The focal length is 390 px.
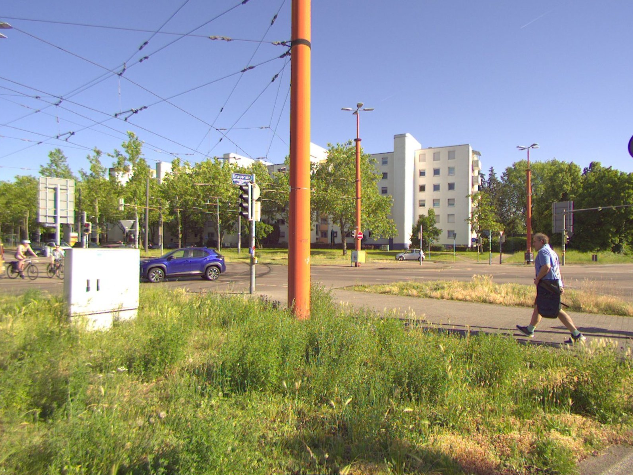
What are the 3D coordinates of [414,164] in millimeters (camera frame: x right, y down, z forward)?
(18592, -13319, 73603)

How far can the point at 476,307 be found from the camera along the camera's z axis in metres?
9.43

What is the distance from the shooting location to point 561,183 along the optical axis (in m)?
73.0

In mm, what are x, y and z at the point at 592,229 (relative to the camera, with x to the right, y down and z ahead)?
(41155, -1125, 57685)

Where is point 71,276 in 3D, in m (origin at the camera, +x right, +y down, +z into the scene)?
(-4.06, 0.62, 6.50)

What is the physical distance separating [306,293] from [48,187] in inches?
1174

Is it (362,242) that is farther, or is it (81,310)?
(362,242)

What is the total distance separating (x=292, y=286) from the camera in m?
7.56

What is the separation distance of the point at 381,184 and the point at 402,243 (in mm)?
13115

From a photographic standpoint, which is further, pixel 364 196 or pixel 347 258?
pixel 364 196

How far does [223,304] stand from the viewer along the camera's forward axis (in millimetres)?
7400

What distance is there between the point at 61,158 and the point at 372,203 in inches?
1774

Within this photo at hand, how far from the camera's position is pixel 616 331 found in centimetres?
679

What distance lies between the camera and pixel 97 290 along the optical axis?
6.82m

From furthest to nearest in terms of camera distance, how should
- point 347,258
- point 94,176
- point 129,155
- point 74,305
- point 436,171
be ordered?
point 436,171, point 94,176, point 129,155, point 347,258, point 74,305

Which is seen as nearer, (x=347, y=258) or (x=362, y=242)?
(x=347, y=258)

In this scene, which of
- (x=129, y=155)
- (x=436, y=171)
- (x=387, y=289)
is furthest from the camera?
(x=436, y=171)

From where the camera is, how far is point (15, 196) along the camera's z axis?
61767mm

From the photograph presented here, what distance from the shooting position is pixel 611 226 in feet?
197

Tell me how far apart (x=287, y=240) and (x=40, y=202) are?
2934cm

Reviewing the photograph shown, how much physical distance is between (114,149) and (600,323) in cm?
4855

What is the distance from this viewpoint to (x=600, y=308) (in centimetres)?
929

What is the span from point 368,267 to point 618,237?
174 ft
